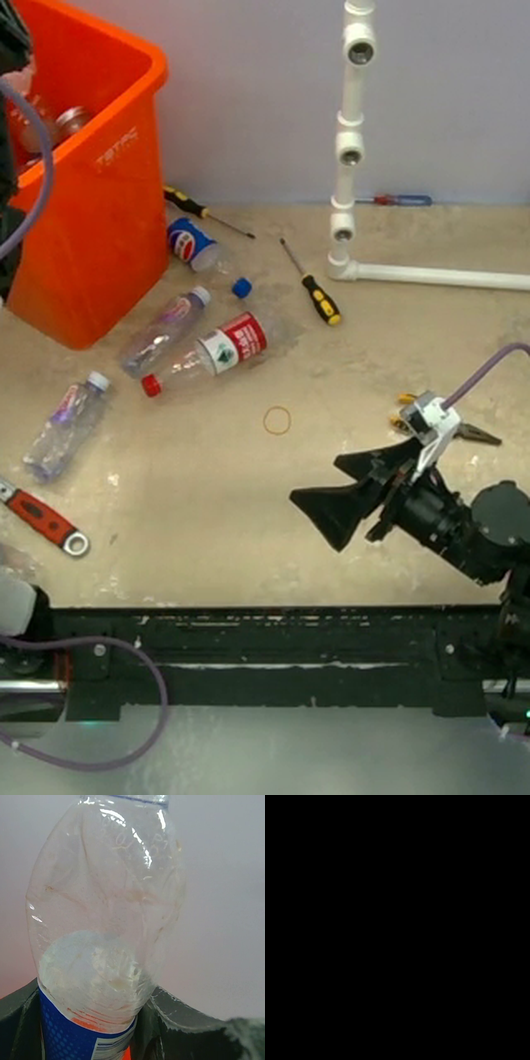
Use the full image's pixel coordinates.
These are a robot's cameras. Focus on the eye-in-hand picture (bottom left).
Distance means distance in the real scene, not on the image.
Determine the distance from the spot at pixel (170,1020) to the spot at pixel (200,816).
43.4 centimetres.

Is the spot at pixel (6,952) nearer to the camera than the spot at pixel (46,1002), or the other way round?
The spot at pixel (46,1002).

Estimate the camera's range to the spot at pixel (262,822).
43.9 centimetres.

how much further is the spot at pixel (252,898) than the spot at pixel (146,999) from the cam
36.6 centimetres.

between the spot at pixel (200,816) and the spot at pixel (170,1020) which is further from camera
The spot at pixel (200,816).

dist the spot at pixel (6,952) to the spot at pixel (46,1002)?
44.6 centimetres.

